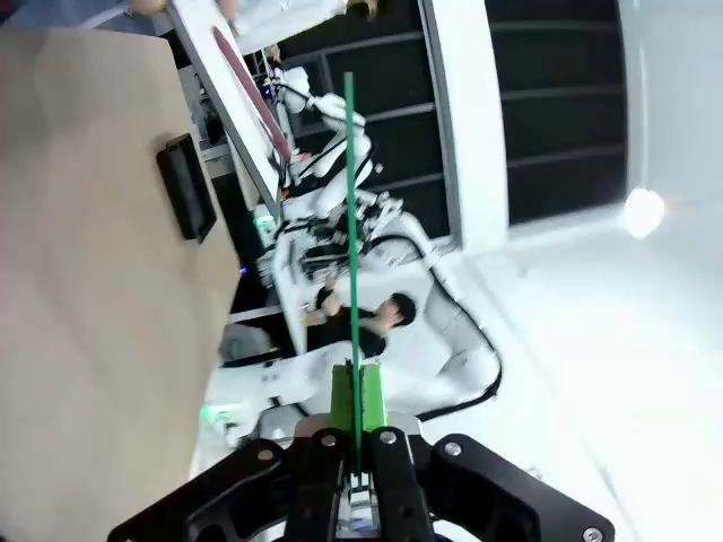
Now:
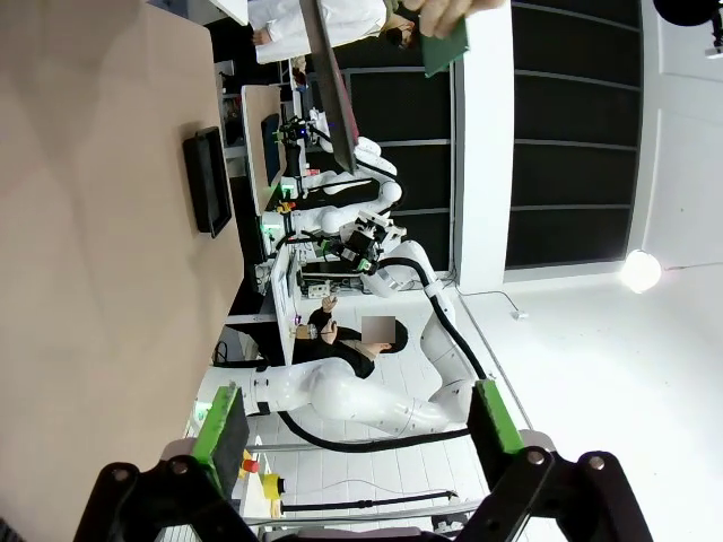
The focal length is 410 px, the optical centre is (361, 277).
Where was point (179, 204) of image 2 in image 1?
[160, 218]
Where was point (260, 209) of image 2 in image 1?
[251, 203]
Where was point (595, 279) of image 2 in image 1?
[599, 225]
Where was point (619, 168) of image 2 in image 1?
[609, 109]
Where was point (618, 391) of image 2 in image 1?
[635, 334]
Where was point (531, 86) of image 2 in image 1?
[509, 39]
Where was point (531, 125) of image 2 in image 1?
[515, 79]
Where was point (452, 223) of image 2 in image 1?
[448, 186]
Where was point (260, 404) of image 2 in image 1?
[272, 399]
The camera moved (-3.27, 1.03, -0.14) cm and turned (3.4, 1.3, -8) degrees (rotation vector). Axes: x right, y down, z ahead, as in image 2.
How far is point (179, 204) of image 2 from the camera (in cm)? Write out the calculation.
Match in image 1: (160, 218)
Lens distortion: too large to triangulate
Depth ≈ 59.4 cm
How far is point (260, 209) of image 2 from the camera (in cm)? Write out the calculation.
Match in image 1: (251, 203)
Lens distortion: small
Without the rotation = (251, 203) rotated by (-3.4, -1.3, 8) degrees = (252, 212)
Disparity in x = 252 - 260 = -8 px, too small to triangulate
Depth ≈ 180.6 cm
